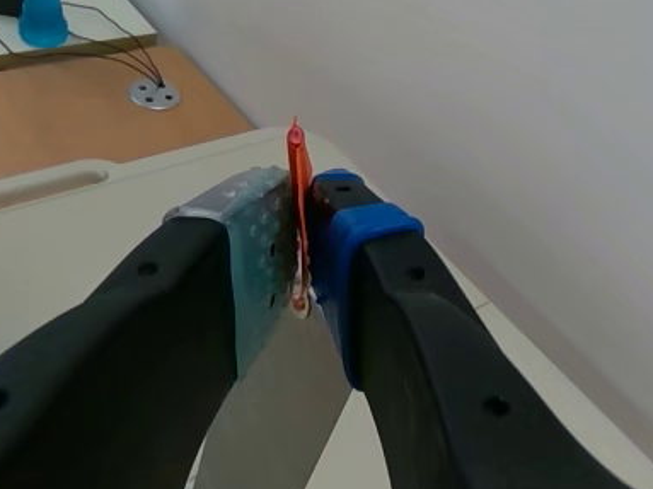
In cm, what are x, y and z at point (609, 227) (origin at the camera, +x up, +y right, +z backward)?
(1.6, 26.7, -61.5)

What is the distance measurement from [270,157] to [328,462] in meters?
0.297

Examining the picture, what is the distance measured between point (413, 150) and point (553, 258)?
20.5cm

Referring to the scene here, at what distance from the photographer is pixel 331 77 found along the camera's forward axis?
2.755 feet

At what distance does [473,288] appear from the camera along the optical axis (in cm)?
59.4

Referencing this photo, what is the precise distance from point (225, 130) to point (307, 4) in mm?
247

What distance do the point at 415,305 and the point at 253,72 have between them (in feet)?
3.040

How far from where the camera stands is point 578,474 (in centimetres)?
5.8

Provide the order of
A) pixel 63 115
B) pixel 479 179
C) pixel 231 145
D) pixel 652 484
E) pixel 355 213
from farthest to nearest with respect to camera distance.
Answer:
pixel 63 115, pixel 479 179, pixel 231 145, pixel 652 484, pixel 355 213

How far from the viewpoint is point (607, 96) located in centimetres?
56.9

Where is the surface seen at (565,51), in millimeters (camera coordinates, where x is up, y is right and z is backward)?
(176, 219, -586)

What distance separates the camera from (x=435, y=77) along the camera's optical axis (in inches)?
27.98

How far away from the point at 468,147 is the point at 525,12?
161mm

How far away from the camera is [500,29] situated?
628mm

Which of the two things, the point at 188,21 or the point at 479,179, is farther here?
the point at 188,21

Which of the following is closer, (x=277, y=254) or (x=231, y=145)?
(x=277, y=254)

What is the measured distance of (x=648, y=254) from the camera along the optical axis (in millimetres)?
594

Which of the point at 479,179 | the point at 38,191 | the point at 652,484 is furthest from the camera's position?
the point at 479,179

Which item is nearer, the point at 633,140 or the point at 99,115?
the point at 633,140

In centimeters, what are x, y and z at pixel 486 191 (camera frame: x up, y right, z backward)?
(5.7, 17.4, -71.3)

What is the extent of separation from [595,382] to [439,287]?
26.37 inches

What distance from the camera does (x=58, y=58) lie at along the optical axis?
1.007m

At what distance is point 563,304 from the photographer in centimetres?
68.7
